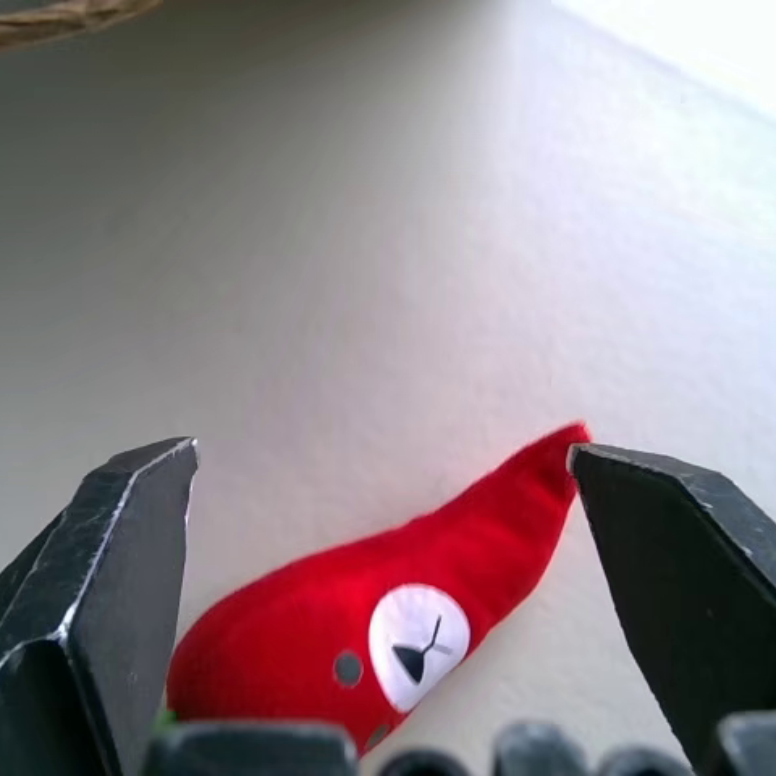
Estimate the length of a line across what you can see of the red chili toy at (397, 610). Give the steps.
Real size: about 3.7 cm
Endpoints: (363, 540), (435, 685)
Size in pixels = sqrt((435 - 363)^2 + (685 - 540)^2) = 162 px
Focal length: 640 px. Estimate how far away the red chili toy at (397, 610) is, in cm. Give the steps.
Distance from the camera = focal length * real size / size in pixels = 640 * 3.7 / 162 = 14.6 cm
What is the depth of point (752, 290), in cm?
19.6
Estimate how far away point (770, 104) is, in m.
0.220
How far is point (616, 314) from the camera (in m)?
0.194
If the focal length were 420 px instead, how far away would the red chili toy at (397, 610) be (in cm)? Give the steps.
Distance from the camera = focal length * real size / size in pixels = 420 * 3.7 / 162 = 9.6 cm
